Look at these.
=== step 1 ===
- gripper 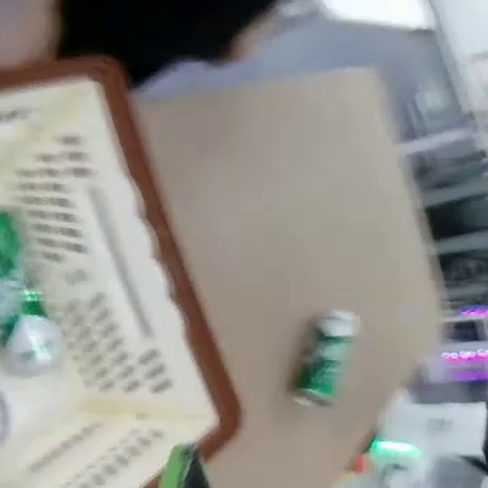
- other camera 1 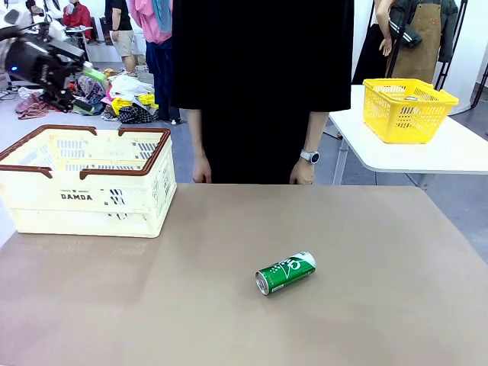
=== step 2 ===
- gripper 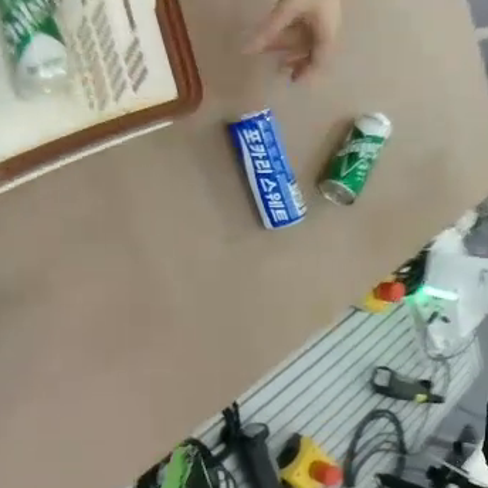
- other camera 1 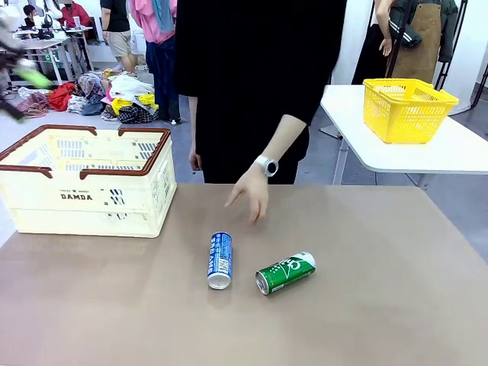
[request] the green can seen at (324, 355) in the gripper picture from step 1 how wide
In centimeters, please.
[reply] 6.4 cm
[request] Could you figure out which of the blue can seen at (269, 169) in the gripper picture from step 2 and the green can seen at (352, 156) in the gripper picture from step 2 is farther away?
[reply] the green can
